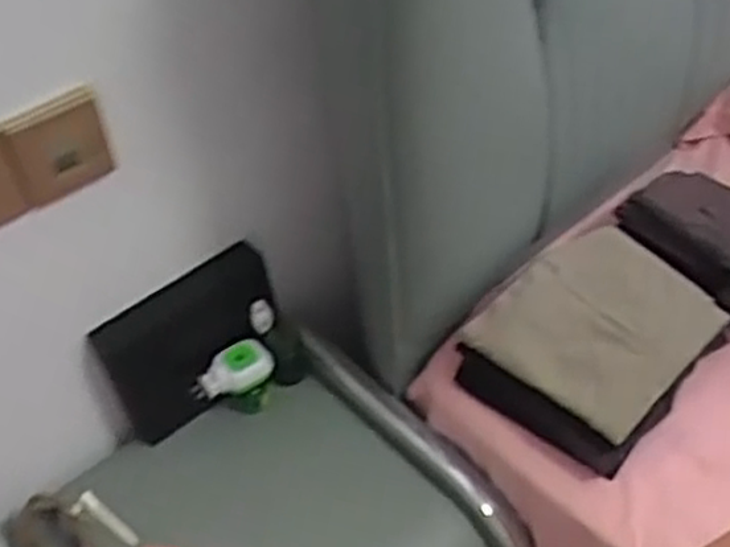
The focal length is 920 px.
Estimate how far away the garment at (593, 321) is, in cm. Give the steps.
Endpoints: (525, 266), (668, 390)
True size ≈ 20.3 cm
Size in pixels = sqrt((668 - 525)^2 + (390 - 266)^2) = 189 px
Distance from the camera = focal length * true size / size in pixels = 920 * 20.3 / 189 = 98.8 cm
